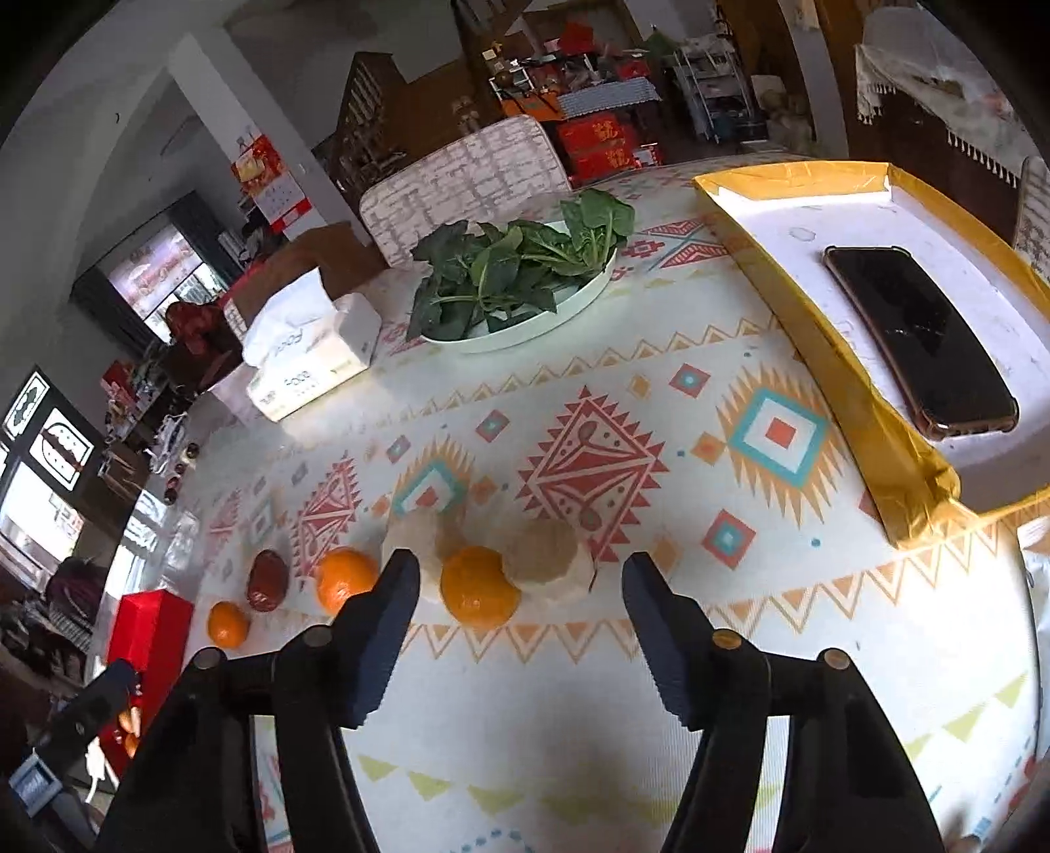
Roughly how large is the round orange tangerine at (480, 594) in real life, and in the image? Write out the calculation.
Real size ~ 3.3 cm
Opposite edges: (456, 550), (498, 628)
Apparent size = sqrt((498 - 456)**2 + (628 - 550)**2) = 89 px
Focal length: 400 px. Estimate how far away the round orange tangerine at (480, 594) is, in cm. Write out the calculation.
Distance from the camera = focal length * real size / apparent size = 400 * 3.3 / 89 = 14.8 cm
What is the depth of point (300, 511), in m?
0.27
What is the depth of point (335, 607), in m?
0.17
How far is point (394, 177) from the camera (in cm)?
62.8
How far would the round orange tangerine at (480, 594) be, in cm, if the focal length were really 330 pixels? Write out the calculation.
Distance from the camera = focal length * real size / apparent size = 330 * 3.3 / 89 = 12.2 cm
